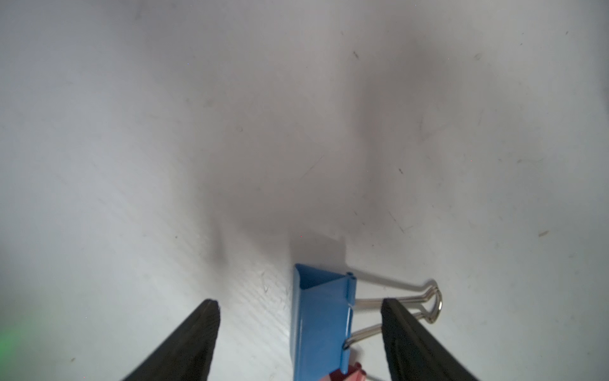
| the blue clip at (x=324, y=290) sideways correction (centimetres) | 1.2 right |
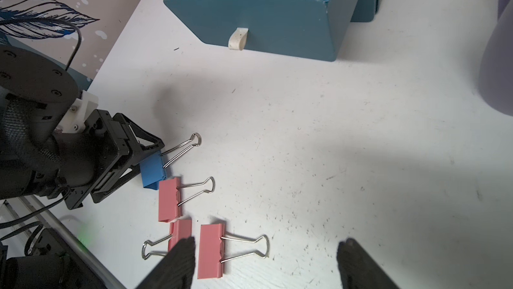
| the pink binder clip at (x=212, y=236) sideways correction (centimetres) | 6.1 left |
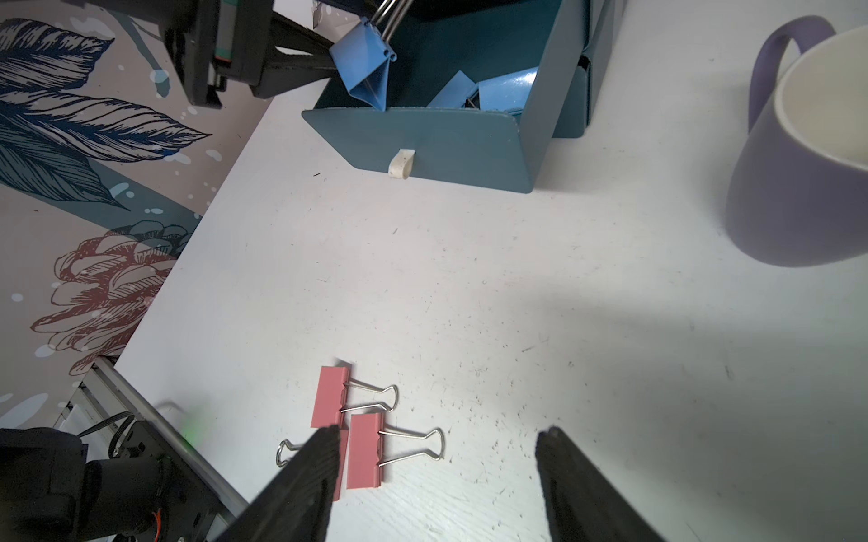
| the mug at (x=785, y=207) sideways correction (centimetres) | 18.0 right |
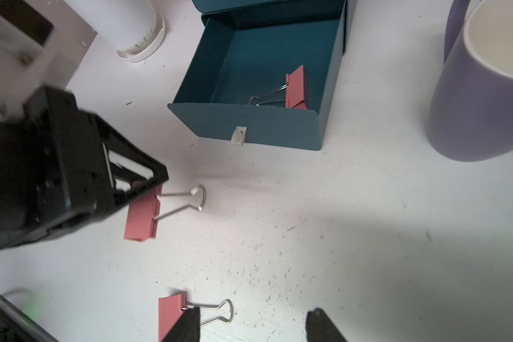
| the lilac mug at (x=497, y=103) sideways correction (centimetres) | 15.5 right |
